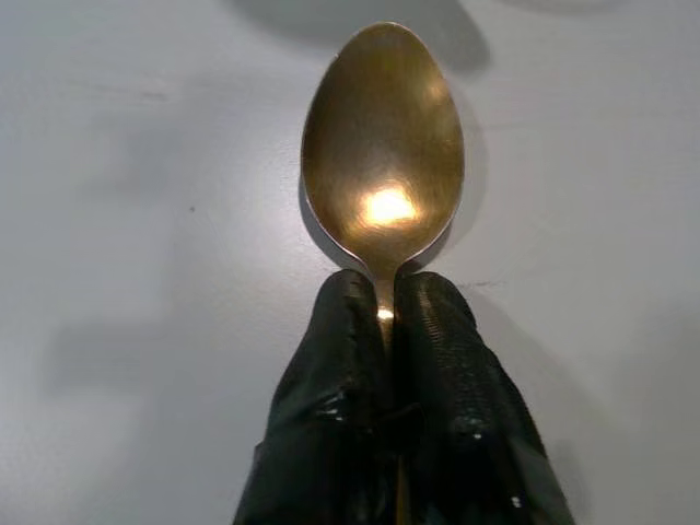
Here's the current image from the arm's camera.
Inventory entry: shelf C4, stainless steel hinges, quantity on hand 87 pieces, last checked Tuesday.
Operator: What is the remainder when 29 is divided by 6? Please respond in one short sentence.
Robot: The remainder is 5.
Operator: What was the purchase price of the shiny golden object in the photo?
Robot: Cannot be determined
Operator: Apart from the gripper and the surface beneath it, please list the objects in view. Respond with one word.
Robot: Spoon
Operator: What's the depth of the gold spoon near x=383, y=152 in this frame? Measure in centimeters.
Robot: 11.3
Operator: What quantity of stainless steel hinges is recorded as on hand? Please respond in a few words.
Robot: 87 pieces
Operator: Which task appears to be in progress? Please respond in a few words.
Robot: Grasping a spoon
